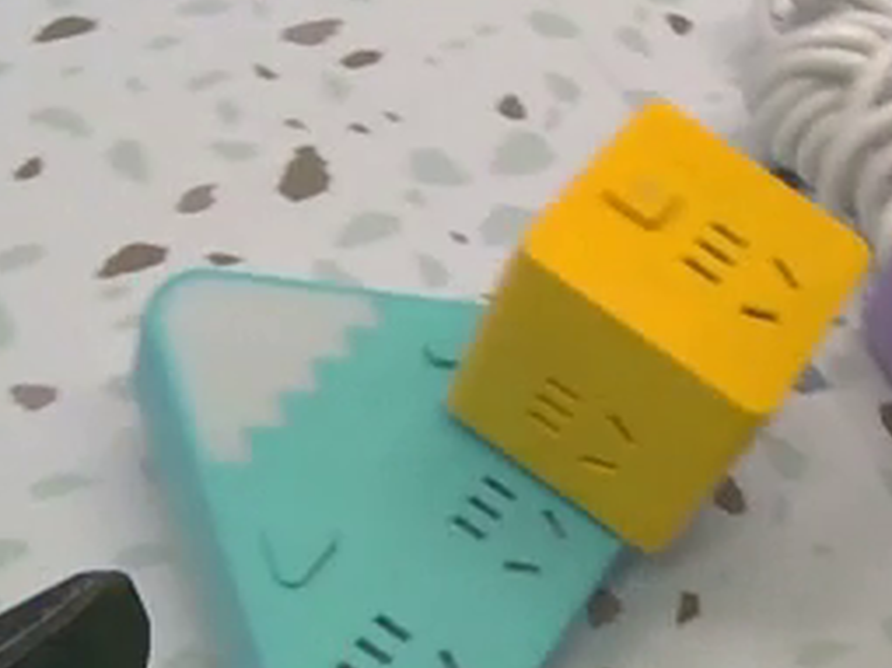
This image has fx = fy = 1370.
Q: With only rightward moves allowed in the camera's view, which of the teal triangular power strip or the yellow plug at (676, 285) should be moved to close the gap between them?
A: The teal triangular power strip
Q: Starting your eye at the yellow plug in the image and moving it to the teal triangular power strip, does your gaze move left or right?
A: Left
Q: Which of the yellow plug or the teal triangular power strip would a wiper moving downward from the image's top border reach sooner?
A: The yellow plug
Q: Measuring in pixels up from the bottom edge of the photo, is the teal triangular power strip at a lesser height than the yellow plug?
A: Yes
